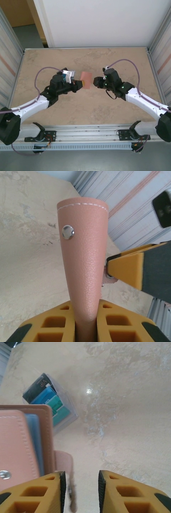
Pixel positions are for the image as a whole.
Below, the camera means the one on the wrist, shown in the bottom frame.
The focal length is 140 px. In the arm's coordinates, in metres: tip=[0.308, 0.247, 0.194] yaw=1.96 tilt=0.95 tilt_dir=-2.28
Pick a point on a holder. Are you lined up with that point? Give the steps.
Holder: pixel (2, 443)
Spot straight below the gripper: (139, 477)
Gap right in the image ~ -0.040 m
Gap up in the image ~ 0.020 m
Image right, in the arm's axes = (cos(yaw), sin(yaw)) = (cos(1.96), sin(1.96)) = (-0.379, 0.925)
Image up, in the arm's axes = (-sin(yaw), cos(yaw)) = (-0.925, -0.379)
Move = gap right * image right + gap up * image up = -0.040 * (-0.379, 0.925) + 0.020 * (-0.925, -0.379) = (-0.003, -0.045) m
Target = tip + move = (0.308, 0.247) + (-0.003, -0.045) = (0.305, 0.202) m
Length of the move = sqrt((-0.003)**2 + (-0.045)**2) = 0.045 m
Lined up (within 0.02 m)? 0.045 >= 0.02, so no
